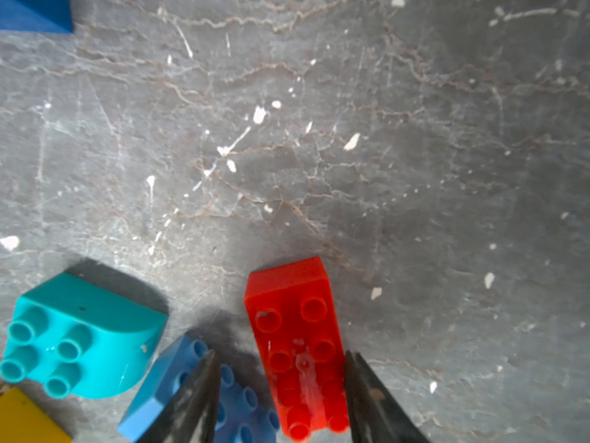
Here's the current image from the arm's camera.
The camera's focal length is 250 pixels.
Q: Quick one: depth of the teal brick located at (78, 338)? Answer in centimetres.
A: about 8.5 cm
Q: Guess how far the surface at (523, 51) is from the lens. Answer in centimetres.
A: about 9.3 cm
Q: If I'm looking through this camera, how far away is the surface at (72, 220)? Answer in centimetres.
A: about 9.6 cm
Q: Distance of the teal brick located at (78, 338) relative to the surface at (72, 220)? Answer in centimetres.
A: about 4.2 cm
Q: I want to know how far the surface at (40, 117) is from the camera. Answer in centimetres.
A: about 8.6 cm
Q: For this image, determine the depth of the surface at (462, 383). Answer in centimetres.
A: about 12.8 cm
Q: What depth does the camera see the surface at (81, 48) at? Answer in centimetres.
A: about 8.2 cm
